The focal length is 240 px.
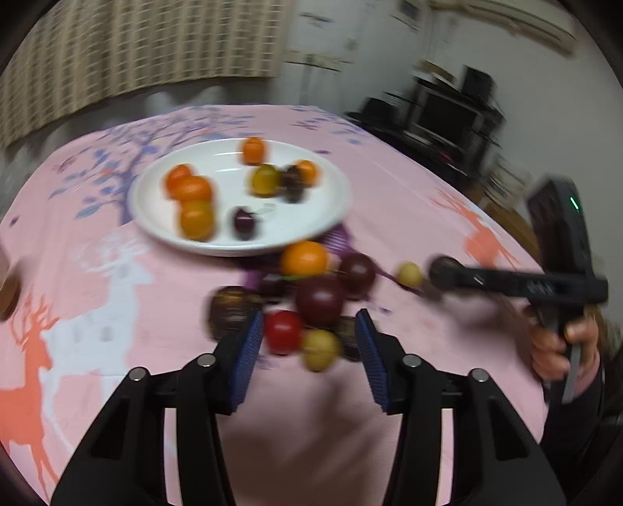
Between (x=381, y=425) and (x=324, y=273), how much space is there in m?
0.12

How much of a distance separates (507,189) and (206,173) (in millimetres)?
1416

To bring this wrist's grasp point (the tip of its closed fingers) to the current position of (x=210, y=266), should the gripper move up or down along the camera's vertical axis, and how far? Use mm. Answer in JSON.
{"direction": "up", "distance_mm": 26}

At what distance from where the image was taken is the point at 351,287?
18.8cm

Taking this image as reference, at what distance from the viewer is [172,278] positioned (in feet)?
0.60

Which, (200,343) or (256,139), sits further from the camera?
(256,139)

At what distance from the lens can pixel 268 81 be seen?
37.60 inches

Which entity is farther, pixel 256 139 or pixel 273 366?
pixel 256 139

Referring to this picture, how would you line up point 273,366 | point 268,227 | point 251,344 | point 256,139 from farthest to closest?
point 256,139 → point 268,227 → point 273,366 → point 251,344

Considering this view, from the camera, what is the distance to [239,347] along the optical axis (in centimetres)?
8.5

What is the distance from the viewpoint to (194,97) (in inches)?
32.48

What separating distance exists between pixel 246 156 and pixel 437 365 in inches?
13.77

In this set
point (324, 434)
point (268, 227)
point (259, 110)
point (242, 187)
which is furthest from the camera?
point (259, 110)

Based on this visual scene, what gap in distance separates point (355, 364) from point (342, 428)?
49mm

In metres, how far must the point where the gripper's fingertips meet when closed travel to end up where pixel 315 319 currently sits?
0.03

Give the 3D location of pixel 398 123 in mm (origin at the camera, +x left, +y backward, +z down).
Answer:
(-605, -1342, -887)

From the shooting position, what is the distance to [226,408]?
0.199ft

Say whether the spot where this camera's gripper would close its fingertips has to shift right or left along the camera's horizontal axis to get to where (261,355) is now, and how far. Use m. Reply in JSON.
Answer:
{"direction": "left", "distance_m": 0.032}

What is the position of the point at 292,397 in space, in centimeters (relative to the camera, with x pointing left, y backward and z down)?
(1.0, -13.5, 9.1)

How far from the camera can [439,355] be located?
16.9 centimetres

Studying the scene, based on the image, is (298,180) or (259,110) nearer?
(298,180)

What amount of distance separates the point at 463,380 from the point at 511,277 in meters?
0.12

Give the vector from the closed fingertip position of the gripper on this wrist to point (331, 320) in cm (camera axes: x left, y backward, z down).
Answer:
(-1.6, -2.7, 0.9)

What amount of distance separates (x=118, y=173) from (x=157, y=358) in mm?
327

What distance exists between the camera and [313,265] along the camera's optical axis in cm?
18.7

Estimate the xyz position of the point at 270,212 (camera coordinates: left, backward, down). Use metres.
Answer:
(0.042, -0.263, -0.049)

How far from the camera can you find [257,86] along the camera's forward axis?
94.8cm
